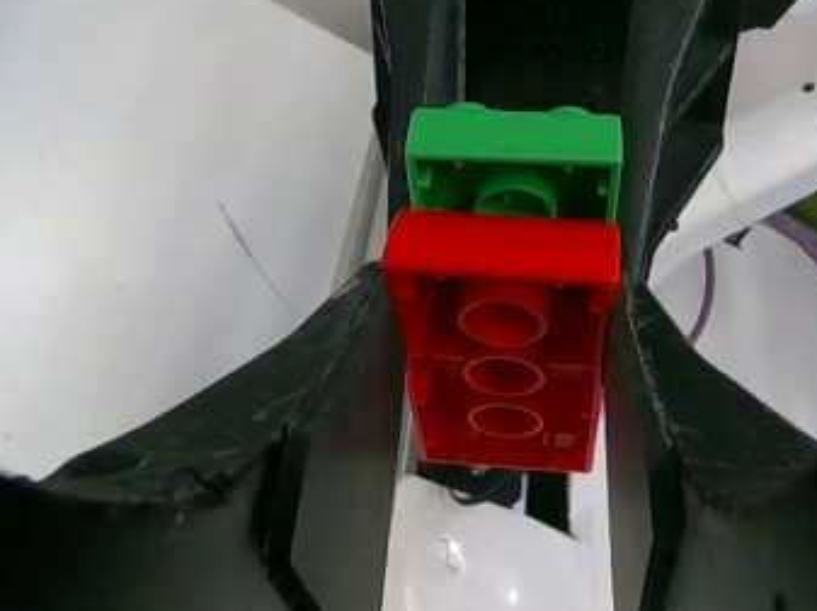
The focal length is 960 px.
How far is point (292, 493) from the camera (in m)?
0.080
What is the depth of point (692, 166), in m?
0.212
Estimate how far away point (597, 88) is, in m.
0.221
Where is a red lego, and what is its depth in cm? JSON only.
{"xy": [507, 299], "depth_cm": 13.4}
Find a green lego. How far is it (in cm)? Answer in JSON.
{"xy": [476, 156], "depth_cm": 13.8}
